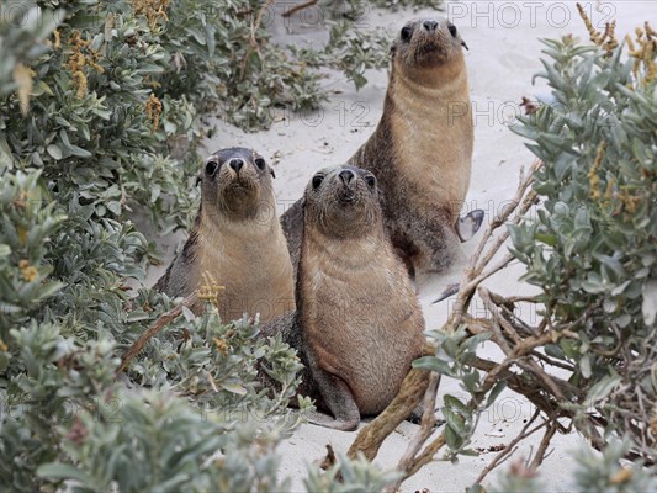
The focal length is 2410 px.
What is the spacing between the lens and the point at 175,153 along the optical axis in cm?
1715

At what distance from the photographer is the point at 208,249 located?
43.7 ft

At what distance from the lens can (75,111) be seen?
427 inches

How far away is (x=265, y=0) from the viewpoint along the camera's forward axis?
1870cm

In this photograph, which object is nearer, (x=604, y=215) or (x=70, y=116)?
(x=604, y=215)

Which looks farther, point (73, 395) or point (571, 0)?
point (571, 0)

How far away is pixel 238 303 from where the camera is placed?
1316 centimetres

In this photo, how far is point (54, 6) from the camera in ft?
32.6

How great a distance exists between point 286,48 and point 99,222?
755 centimetres

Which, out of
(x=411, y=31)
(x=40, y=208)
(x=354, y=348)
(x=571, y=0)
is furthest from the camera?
(x=571, y=0)

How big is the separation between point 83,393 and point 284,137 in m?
12.5

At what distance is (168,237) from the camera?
16.1m

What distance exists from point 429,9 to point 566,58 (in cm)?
1399

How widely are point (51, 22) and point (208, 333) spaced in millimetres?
3995

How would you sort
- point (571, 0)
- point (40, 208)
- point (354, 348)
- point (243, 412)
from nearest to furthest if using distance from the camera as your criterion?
point (40, 208), point (243, 412), point (354, 348), point (571, 0)

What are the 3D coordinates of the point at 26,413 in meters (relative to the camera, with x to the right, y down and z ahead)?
(-0.83, 0.46, 6.64)

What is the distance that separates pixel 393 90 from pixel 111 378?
10158 mm

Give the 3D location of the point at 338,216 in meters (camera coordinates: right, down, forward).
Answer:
(0.05, -0.15, 11.69)

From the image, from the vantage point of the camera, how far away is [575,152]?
24.9 ft

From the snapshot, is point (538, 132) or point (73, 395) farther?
point (538, 132)

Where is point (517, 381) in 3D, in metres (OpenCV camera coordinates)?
(0.62, 0.44, 7.93)

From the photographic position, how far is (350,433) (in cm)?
1120

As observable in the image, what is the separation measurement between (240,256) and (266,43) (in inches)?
250
